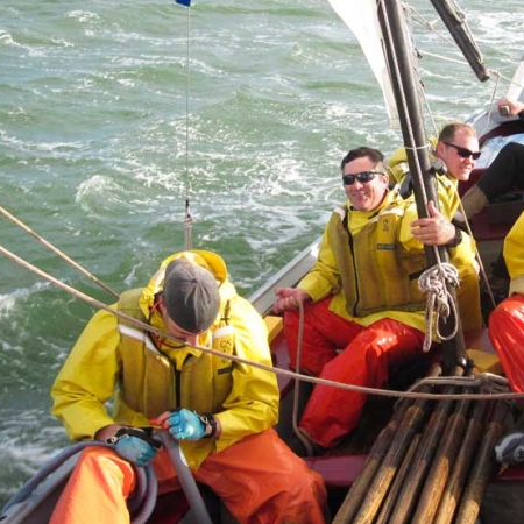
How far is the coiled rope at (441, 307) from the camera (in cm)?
354.5
